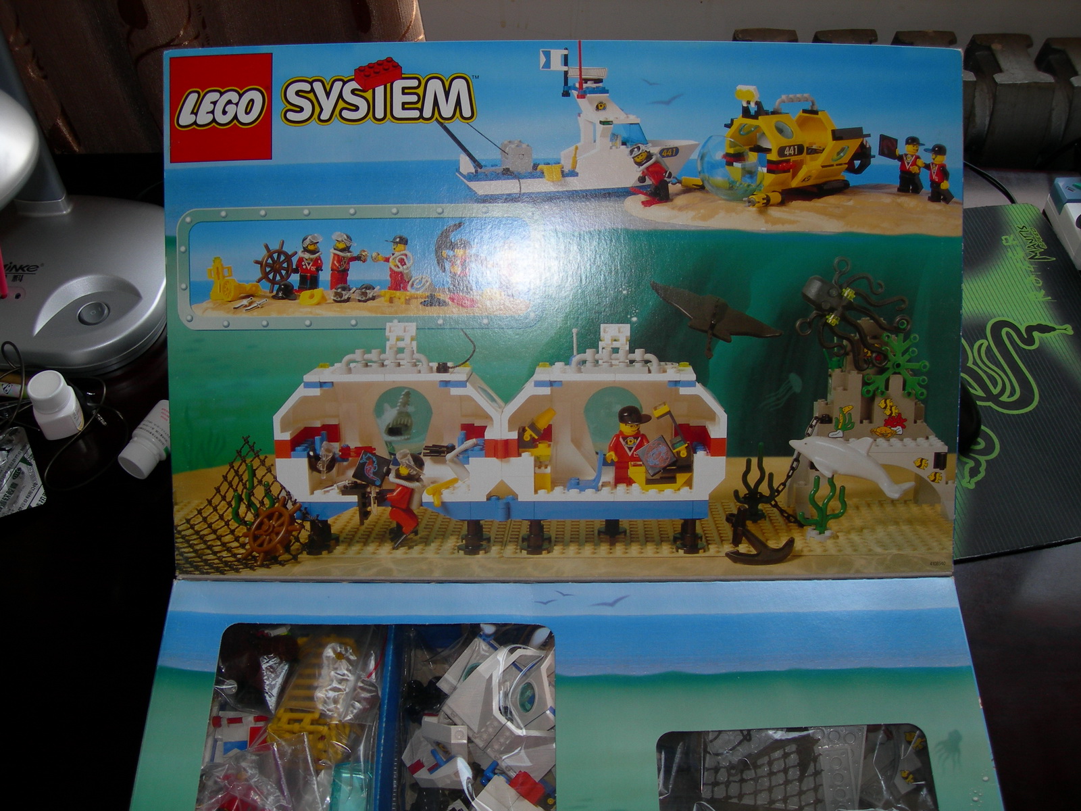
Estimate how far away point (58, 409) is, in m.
0.75
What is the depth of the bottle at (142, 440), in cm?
76.8
